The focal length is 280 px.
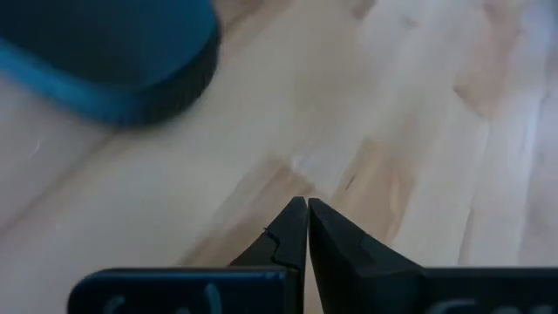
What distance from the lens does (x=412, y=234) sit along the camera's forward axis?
6.39 inches

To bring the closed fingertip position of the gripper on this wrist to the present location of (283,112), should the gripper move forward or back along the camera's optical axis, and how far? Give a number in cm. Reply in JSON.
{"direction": "forward", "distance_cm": 4.2}

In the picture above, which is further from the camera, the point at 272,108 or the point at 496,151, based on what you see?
the point at 496,151

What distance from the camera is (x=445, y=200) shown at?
0.180 metres

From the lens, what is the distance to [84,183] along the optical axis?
0.360 ft

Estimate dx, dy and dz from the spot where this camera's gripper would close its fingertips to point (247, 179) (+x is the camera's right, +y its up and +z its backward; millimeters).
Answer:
(-26, 10, -25)

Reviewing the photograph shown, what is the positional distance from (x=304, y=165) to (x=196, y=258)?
6.8cm

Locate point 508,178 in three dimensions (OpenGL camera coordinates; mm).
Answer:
(171, -13, -211)

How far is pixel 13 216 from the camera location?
99 millimetres

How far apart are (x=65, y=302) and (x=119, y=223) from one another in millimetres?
30

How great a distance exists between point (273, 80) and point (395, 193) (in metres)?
0.096

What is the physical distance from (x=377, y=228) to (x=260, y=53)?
11.6 centimetres

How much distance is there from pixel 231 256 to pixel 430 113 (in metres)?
0.164

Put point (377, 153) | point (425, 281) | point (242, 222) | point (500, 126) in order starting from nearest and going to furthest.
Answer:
point (425, 281) < point (242, 222) < point (377, 153) < point (500, 126)

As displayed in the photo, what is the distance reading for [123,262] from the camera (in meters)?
0.108

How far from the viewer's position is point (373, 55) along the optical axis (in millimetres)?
191

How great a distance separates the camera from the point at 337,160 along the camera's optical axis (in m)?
0.157

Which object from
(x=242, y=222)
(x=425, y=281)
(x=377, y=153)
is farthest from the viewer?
(x=377, y=153)

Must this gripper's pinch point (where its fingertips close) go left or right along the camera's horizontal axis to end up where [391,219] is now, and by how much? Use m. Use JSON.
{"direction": "right", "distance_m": 0.052}

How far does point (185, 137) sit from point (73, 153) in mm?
43

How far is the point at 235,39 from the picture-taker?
6.03 inches

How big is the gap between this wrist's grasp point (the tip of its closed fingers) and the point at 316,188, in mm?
38

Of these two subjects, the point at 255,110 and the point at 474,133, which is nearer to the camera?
the point at 255,110

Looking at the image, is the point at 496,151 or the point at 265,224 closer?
the point at 265,224

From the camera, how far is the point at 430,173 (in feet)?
0.595

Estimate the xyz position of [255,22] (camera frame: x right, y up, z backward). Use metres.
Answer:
(-0.015, 0.080, -0.161)

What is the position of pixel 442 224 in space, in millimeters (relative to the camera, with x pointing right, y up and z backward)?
(99, -39, -173)
